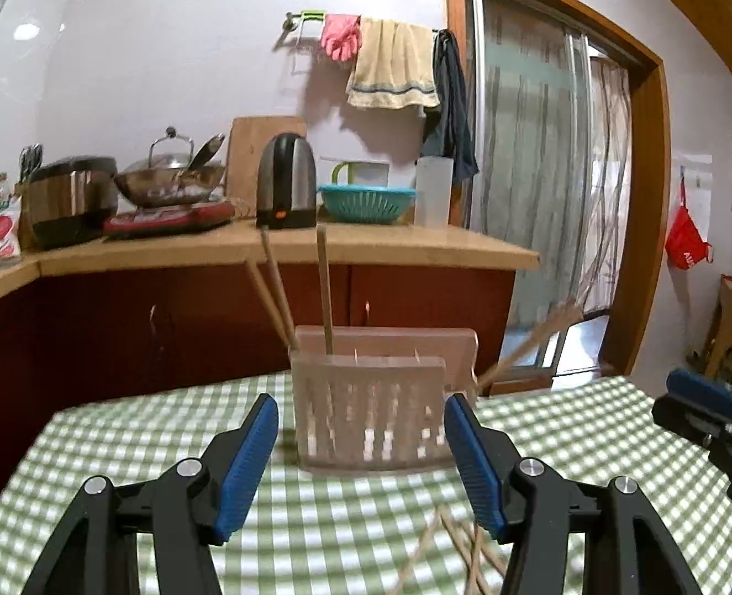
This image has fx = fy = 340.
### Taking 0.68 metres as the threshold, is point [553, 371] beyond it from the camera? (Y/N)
Y

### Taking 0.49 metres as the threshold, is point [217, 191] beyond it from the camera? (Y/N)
Y

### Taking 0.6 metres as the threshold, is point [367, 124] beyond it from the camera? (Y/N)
Y

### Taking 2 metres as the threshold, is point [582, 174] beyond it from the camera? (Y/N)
N

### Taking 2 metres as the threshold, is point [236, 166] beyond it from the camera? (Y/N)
N

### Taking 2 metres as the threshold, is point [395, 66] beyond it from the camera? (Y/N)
N

